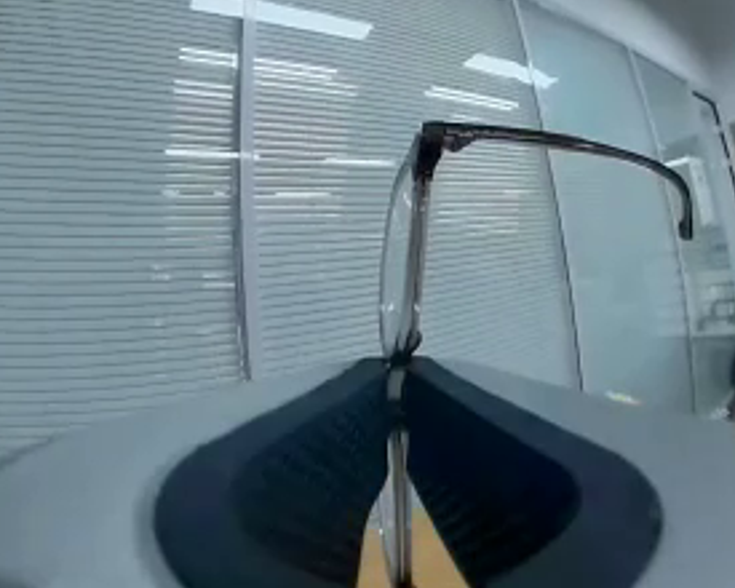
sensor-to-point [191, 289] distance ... 0.80 m.
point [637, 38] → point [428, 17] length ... 1.77 m.
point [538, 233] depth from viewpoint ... 1.28 m.
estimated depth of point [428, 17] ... 1.07 m.
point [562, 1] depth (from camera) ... 1.44 m.
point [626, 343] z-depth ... 1.53 m.
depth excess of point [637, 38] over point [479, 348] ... 0.66 m.
